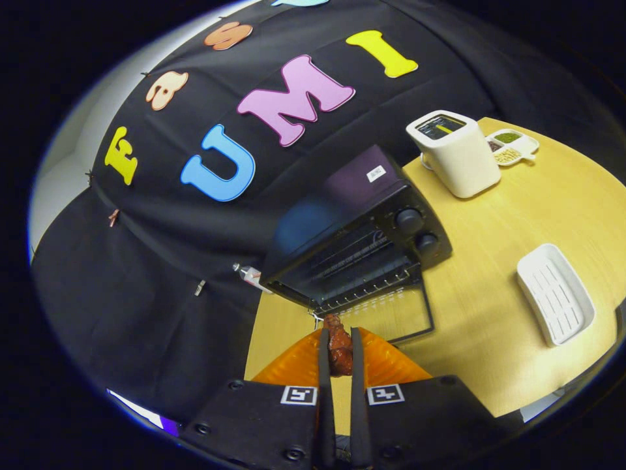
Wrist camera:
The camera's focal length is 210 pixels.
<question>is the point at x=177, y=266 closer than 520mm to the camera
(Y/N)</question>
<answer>N.</answer>
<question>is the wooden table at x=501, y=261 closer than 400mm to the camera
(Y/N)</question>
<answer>Y.</answer>
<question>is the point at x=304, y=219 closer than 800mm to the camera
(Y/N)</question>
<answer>Y.</answer>
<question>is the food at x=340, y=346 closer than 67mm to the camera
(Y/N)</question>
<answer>N.</answer>
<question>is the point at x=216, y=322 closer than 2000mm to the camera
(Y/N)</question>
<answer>Y.</answer>
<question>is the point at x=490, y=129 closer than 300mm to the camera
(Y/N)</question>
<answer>N.</answer>
